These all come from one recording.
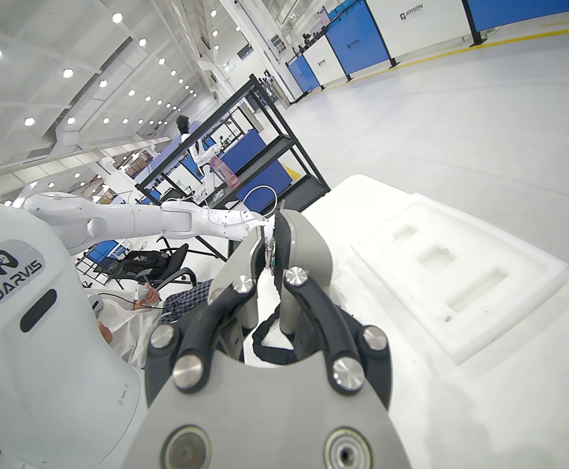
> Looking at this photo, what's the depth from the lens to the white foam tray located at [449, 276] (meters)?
about 0.35 m
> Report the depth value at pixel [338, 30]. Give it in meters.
about 3.83 m
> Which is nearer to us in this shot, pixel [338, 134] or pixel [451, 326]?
pixel [451, 326]
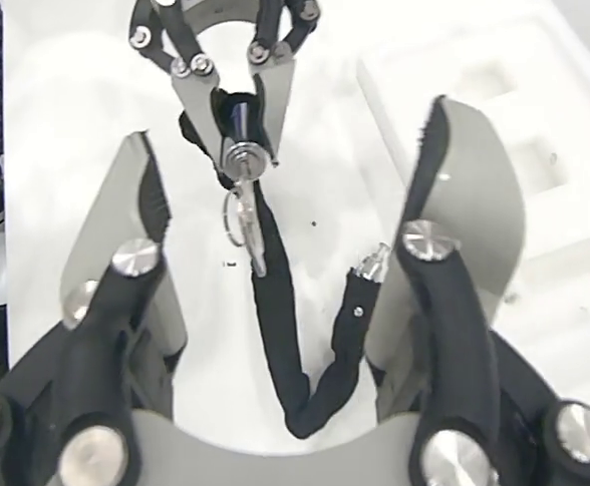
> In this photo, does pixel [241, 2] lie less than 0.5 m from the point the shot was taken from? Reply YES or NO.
YES
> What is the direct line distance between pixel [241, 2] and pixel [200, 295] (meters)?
about 0.29 m
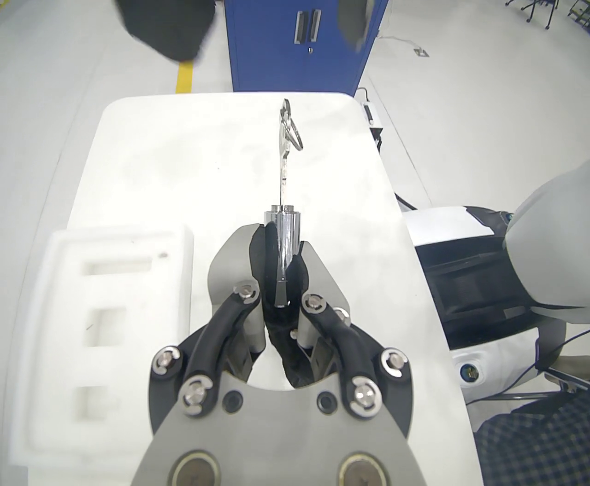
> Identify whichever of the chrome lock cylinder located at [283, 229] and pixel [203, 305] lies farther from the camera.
pixel [203, 305]
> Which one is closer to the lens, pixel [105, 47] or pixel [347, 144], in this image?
pixel [347, 144]
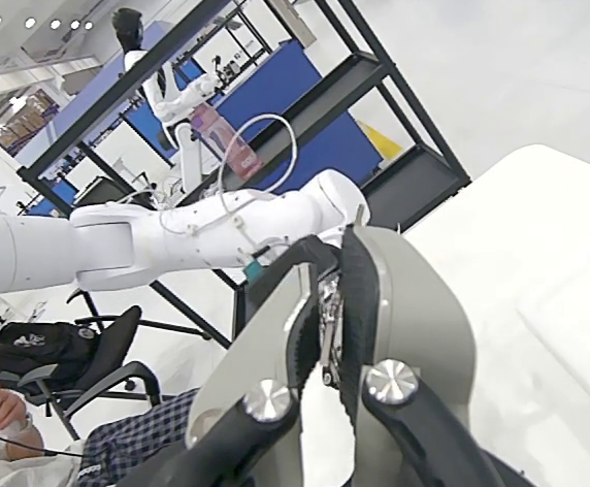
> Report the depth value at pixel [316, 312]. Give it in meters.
about 0.11 m
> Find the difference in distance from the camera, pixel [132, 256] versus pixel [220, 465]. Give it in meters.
about 0.54 m
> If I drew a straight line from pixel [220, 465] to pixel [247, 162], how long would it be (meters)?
about 1.29 m
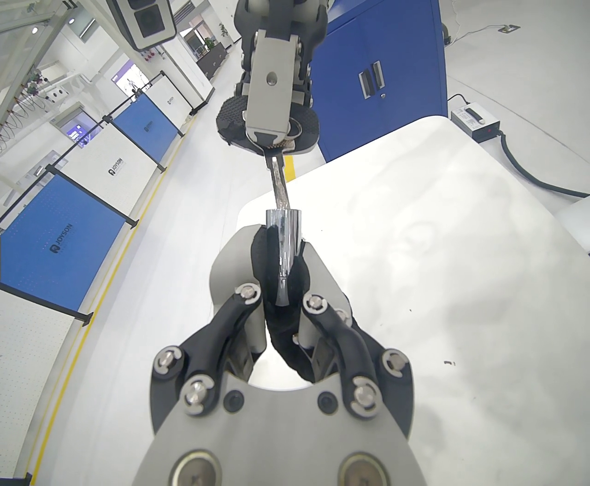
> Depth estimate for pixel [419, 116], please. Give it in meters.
about 1.01 m
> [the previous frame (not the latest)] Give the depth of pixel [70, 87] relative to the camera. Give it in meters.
about 5.99 m
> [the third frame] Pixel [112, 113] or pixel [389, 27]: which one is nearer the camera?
pixel [112, 113]
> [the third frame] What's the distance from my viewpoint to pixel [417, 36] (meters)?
about 1.93 m
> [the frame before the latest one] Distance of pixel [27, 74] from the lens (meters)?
about 6.11 m
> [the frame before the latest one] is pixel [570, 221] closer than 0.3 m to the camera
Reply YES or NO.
NO
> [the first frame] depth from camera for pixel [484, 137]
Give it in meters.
about 1.32 m
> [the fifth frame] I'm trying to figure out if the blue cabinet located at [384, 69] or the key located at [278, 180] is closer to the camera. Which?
the key
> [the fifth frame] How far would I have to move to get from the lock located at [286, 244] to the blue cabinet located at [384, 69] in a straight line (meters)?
about 1.12 m
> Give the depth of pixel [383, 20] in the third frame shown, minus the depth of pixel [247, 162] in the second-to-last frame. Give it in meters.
0.66 m
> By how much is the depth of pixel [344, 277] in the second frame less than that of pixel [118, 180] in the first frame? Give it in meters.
4.84 m
